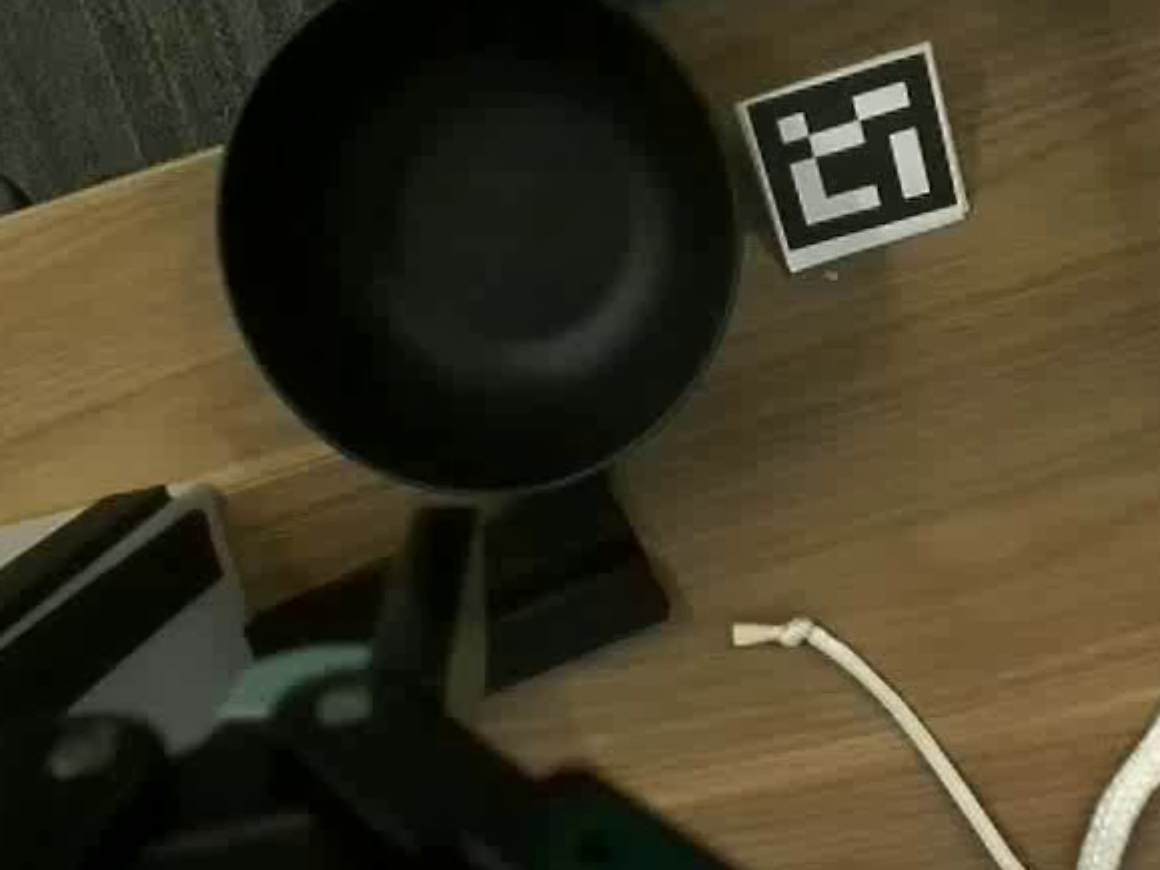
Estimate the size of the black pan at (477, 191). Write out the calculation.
True size ≈ 17.1 cm
Edges: (292, 42), (664, 413)
Apparent size = √((664 − 292)² + (413 − 42)²) = 525 px
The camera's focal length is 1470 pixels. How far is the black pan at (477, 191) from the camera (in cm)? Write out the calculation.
Distance = focal length × true size ÷ apparent size = 1470 × 17.1 ÷ 525 = 47.9 cm
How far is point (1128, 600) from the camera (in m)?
0.538
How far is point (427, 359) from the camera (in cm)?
53.7
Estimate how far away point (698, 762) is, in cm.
57.5
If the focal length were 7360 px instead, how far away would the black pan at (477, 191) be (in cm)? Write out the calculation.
Distance = focal length × true size ÷ apparent size = 7360 × 17.1 ÷ 525 = 239.7 cm
